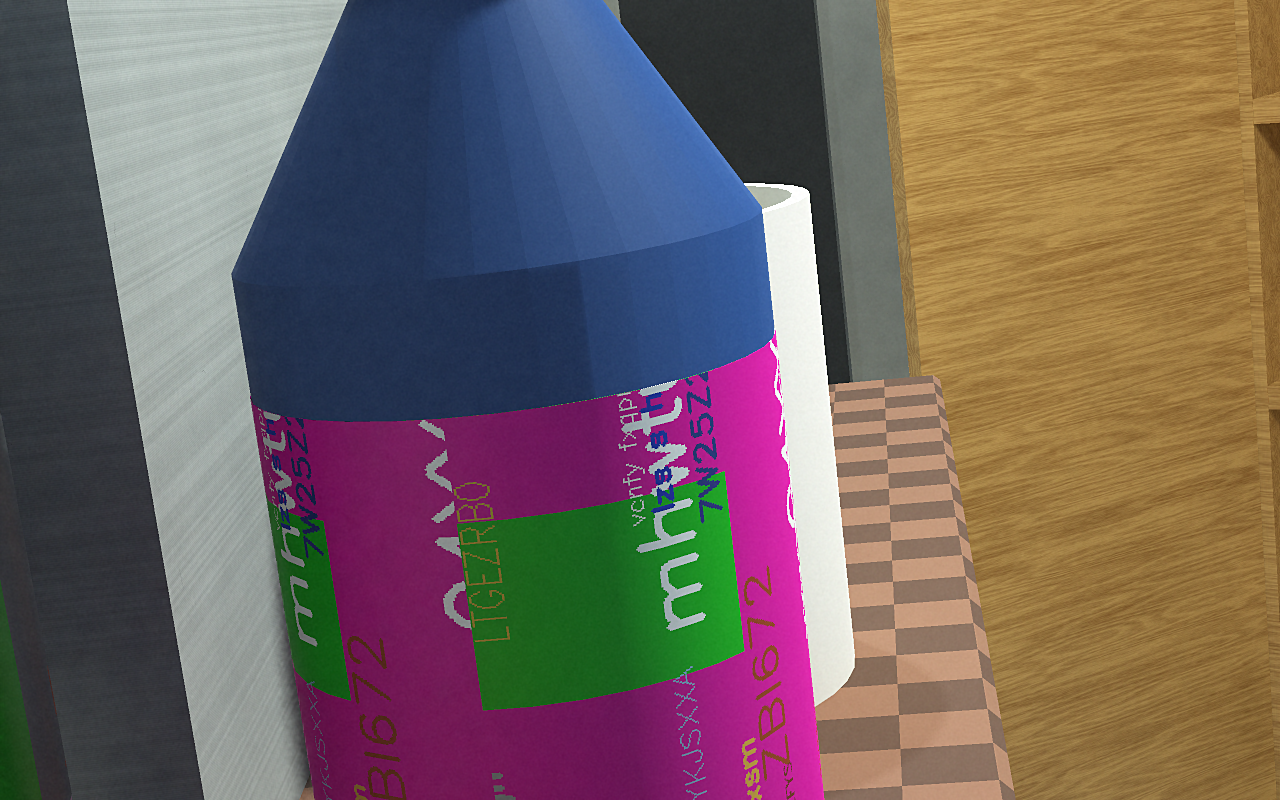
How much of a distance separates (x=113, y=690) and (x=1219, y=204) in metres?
1.271

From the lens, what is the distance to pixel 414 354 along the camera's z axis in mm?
196

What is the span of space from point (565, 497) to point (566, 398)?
1.0cm

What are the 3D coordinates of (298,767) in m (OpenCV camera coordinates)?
(-0.057, 0.061, 0.327)

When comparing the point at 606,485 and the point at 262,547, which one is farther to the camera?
the point at 262,547

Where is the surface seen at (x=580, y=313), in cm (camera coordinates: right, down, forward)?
(-0.6, -0.9, 19.5)

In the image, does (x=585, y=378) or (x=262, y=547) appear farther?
(x=262, y=547)

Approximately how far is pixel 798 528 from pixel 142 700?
0.389 ft

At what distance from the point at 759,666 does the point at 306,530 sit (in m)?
0.051

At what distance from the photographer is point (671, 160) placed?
206 millimetres

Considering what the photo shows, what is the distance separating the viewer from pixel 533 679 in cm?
20.1

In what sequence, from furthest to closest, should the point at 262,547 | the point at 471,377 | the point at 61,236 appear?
the point at 262,547 > the point at 61,236 > the point at 471,377

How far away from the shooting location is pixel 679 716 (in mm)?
206

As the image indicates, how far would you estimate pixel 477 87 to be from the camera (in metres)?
0.200

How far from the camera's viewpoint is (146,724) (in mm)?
264

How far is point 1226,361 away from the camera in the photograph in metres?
1.444

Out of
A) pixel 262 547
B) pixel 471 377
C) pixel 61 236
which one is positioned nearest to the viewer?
pixel 471 377

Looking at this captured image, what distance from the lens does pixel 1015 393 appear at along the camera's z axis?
135.2cm

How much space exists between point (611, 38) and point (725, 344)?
0.035 meters

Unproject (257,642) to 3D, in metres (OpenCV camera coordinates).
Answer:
(-0.060, 0.038, 0.308)

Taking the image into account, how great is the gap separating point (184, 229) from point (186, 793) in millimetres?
83

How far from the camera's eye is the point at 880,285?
335.2 cm
